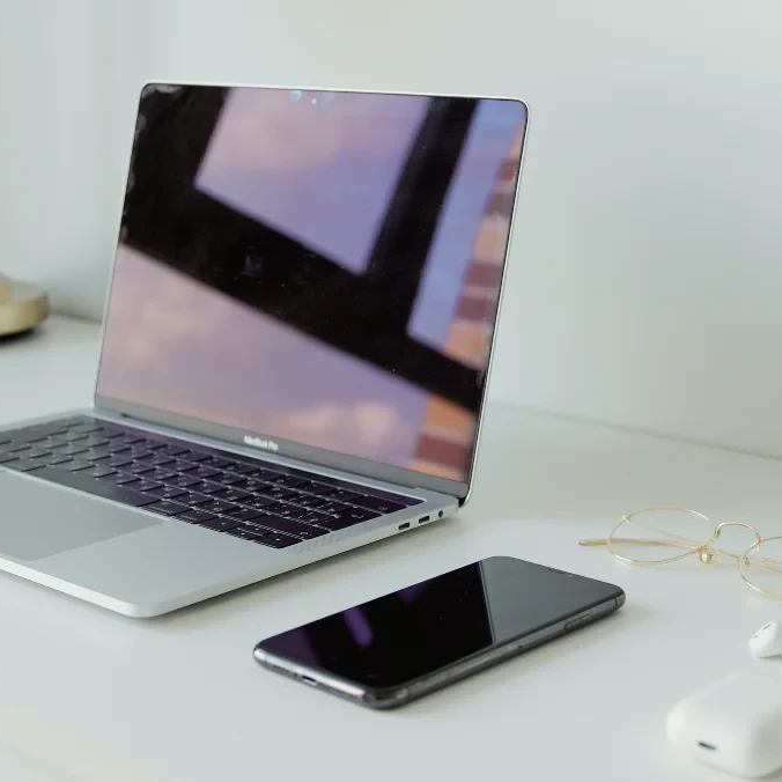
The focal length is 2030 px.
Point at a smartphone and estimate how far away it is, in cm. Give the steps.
Location: (439, 629)
Edge pixels: (262, 664), (619, 588)
Apparent span = sqrt((619 - 262)^2 + (664 - 588)^2) = 365 px
Actual span ≈ 14.7 cm
Depth = focal length * actual span / apparent span = 2030 * 14.7 / 365 = 81.8 cm
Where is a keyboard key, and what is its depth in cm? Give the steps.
Location: (94, 486)
Edge pixels: (32, 470), (156, 501)
Apparent span = sqrt((156 - 32)^2 + (501 - 470)^2) = 128 px
Actual span ≈ 6.1 cm
Depth = focal length * actual span / apparent span = 2030 * 6.1 / 128 = 96.7 cm
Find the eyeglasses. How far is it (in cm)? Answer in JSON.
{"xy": [751, 559], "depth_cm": 92.1}
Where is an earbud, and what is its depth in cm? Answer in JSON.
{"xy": [780, 647], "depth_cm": 81.4}
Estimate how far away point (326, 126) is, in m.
1.05
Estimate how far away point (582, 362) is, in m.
1.17
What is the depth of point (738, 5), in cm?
105.5
